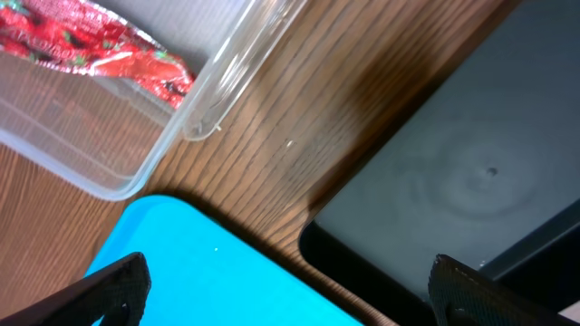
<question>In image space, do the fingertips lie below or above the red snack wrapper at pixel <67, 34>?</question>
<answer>In the photo, the fingertips are below the red snack wrapper at pixel <67, 34>.</answer>
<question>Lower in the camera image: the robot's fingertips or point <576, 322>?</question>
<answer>Point <576, 322> is lower in the camera image.</answer>
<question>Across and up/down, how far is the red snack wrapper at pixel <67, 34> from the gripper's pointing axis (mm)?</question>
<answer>In the tool frame, pointing the fingers straight at the red snack wrapper at pixel <67, 34> calls for a shift of 143 millimetres to the left and 68 millimetres up.</answer>
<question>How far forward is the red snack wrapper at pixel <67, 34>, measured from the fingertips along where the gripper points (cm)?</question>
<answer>Along where the gripper points, the separation between its tips and the red snack wrapper at pixel <67, 34> is 13.3 centimetres.</answer>
